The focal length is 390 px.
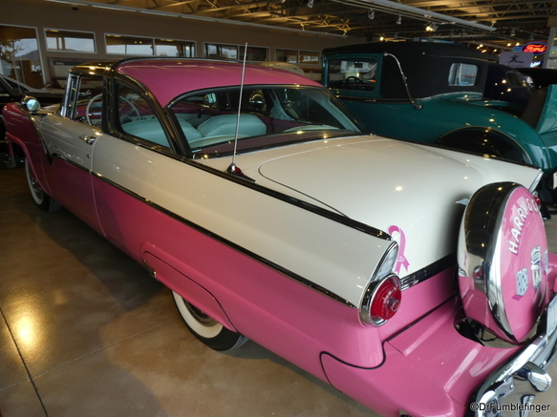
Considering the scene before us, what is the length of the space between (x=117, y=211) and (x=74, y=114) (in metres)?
1.23

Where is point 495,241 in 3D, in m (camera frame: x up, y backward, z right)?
(-0.12, -1.37, 0.76)

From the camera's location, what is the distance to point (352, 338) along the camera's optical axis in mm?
1273

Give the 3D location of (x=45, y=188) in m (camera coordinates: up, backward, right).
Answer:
(0.19, -3.62, -2.16)

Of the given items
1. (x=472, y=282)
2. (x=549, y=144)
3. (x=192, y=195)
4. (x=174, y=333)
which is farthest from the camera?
(x=549, y=144)

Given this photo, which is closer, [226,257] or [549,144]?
[226,257]

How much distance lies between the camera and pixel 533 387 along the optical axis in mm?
1399

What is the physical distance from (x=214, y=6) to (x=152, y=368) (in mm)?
14182

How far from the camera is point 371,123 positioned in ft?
16.3

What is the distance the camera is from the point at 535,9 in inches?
543

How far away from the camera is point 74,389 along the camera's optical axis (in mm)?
1960

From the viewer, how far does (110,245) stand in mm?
3476

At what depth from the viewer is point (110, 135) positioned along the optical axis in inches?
98.9

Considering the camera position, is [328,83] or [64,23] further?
[64,23]

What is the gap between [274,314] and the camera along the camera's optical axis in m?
1.48

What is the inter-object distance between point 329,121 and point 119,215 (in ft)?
5.06

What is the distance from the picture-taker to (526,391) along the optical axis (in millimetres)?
1409

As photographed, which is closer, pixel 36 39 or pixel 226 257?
pixel 226 257

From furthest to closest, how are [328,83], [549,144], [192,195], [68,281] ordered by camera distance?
[328,83] → [549,144] → [68,281] → [192,195]

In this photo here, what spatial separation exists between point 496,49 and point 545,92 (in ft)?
96.7

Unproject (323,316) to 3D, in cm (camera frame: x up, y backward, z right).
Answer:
(-36, -132, 15)

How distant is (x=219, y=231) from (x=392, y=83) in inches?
152

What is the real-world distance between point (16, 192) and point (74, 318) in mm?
3153
